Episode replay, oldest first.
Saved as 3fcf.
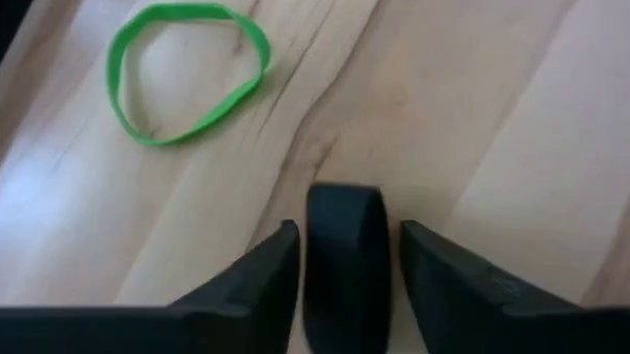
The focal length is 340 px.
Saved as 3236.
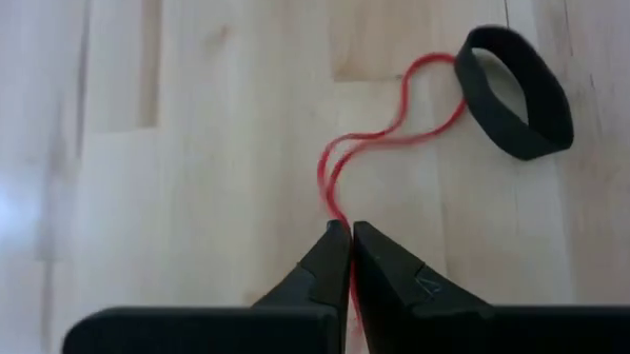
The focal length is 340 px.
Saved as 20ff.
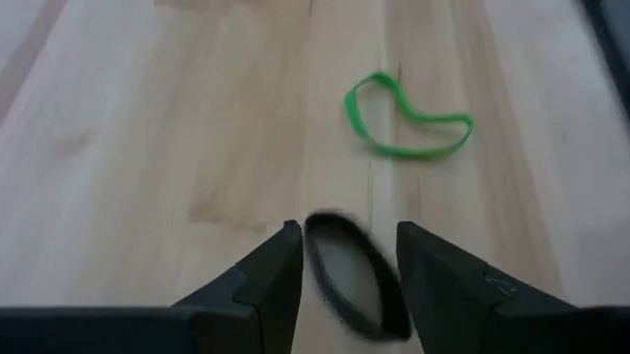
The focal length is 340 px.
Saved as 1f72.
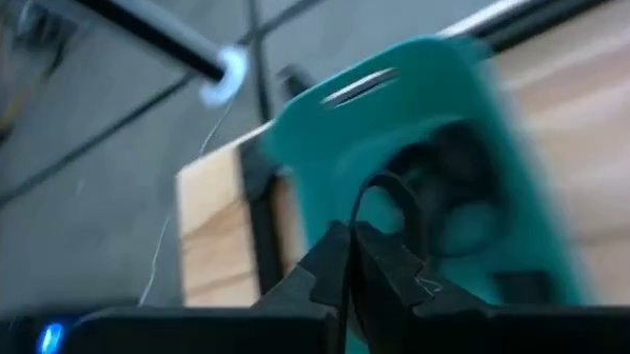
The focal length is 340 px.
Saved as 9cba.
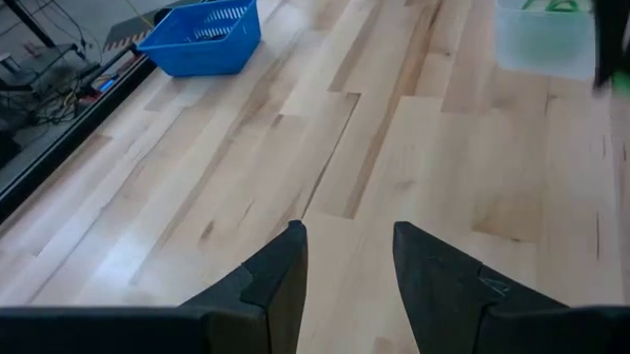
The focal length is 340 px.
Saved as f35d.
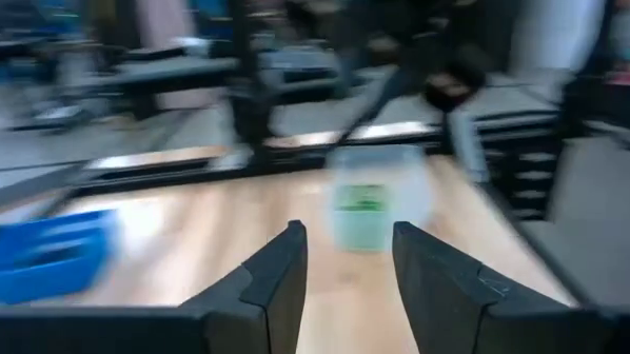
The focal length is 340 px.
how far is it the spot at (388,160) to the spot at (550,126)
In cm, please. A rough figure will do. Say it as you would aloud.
Thirty-three centimetres.
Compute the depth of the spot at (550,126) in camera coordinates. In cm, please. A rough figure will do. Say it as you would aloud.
Sixty-three centimetres.
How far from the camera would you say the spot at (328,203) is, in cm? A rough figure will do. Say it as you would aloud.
Fifty-four centimetres.
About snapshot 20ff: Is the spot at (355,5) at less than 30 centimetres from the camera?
Yes.
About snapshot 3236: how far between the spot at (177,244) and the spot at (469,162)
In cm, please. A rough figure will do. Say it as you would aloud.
Thirteen centimetres.
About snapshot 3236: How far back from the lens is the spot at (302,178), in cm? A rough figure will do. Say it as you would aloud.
Fifteen centimetres.
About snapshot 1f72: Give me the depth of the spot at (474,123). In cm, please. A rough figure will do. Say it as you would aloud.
Twenty-three centimetres.
